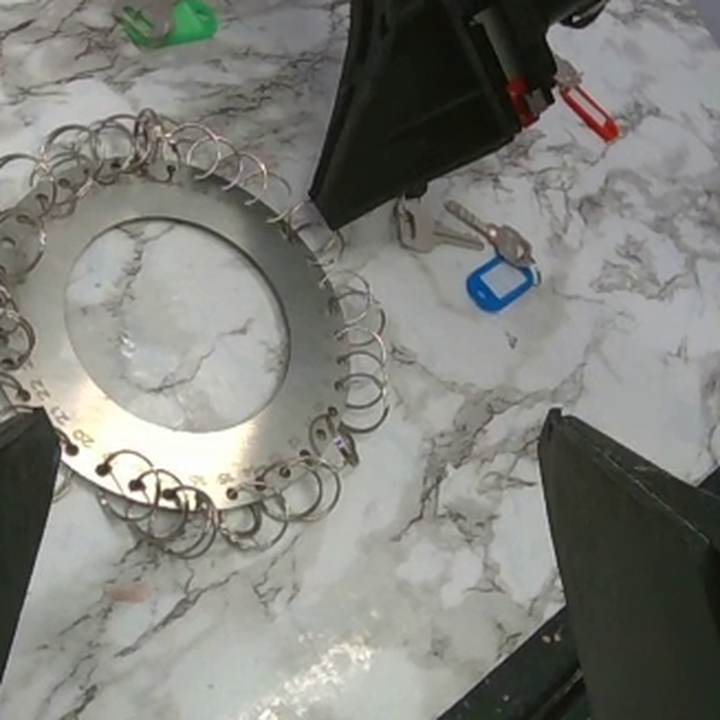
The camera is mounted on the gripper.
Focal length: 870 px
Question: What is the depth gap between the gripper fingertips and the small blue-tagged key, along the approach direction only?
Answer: 19.6 centimeters

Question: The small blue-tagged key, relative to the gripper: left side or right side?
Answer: right

